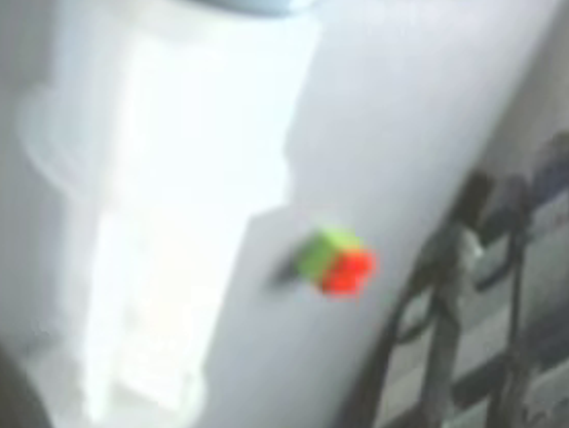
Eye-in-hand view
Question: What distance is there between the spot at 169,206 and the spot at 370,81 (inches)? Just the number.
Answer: 6.9

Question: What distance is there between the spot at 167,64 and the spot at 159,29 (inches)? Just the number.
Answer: 0.4

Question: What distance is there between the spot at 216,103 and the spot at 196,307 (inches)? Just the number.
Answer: 3.8

